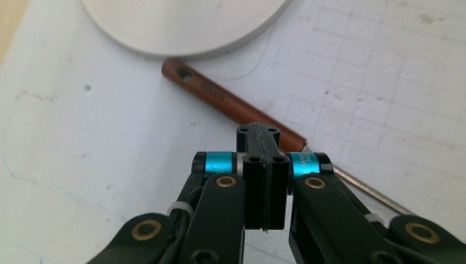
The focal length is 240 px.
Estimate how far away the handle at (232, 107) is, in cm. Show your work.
True size: about 1.5 cm
Edge pixels: (227, 116), (238, 98)
Size in the image = sqrt((238 - 227)^2 + (116 - 98)^2) = 21 px
Depth = focal length * true size / size in the image = 240 * 1.5 / 21 = 17.1 cm
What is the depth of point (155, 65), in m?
0.204
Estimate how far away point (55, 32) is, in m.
0.219
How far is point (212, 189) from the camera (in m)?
0.062
